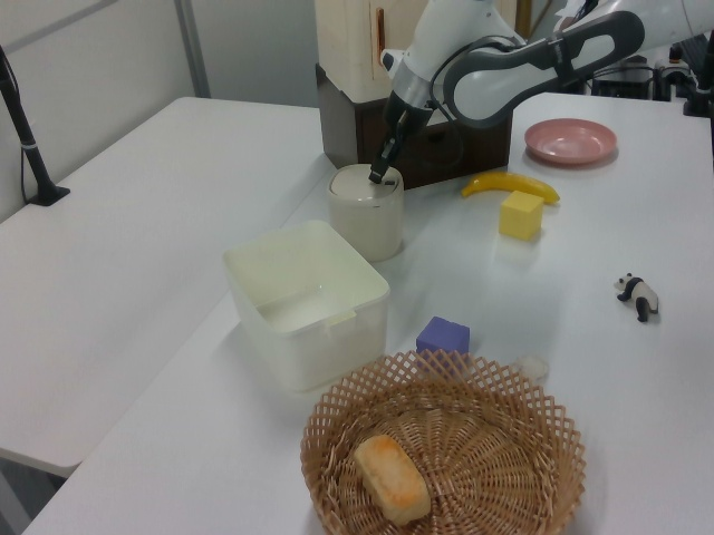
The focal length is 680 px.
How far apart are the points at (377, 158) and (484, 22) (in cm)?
26.6
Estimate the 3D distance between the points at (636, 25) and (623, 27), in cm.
1.6
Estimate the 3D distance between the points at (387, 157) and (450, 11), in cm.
24.5
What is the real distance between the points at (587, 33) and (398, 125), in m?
0.327
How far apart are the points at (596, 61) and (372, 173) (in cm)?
43.4
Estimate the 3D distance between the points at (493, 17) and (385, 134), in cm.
25.4
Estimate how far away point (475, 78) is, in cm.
89.3
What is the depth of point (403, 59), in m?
1.025
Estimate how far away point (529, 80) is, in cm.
88.0
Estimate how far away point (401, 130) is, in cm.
107.8
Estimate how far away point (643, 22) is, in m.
0.828
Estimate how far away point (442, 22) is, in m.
0.949
